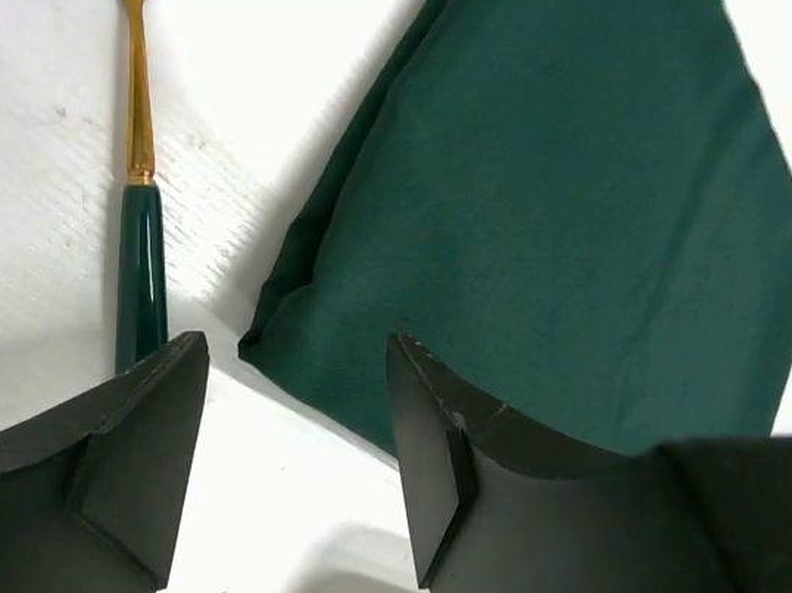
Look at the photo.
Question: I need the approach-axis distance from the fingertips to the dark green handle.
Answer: About 1.6 centimetres

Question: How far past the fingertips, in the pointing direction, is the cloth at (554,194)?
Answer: About 11.6 centimetres

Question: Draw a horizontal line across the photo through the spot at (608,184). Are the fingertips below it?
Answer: Yes

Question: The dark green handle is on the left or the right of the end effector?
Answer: Left

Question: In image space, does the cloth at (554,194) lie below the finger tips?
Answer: No

